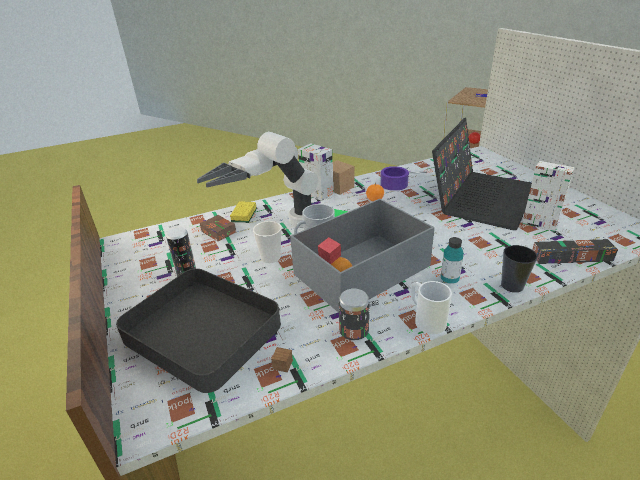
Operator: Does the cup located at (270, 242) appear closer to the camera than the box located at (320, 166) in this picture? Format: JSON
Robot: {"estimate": true}
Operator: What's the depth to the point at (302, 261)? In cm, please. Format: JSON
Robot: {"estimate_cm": 110}
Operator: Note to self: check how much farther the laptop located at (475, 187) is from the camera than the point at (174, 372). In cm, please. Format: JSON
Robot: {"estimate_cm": 62}
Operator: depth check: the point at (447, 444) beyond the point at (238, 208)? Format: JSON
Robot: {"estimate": true}
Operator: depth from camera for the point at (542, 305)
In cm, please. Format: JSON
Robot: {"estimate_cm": 176}
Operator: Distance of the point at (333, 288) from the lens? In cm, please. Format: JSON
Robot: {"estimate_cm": 102}
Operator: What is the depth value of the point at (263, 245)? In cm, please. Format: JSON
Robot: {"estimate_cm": 117}
